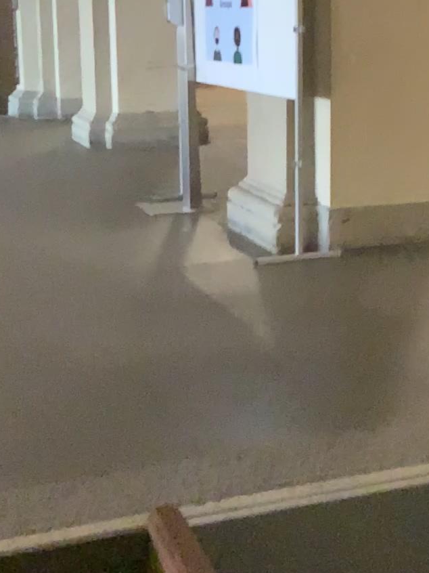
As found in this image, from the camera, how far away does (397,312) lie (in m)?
4.10

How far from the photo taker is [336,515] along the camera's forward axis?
2.50m

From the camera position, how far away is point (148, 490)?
103 inches

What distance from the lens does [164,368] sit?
3514 mm

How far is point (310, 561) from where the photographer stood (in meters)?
2.33

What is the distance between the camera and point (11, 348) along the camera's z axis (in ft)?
12.3

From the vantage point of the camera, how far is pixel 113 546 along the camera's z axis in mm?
2467

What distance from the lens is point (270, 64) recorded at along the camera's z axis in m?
4.77

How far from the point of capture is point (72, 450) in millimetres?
2892
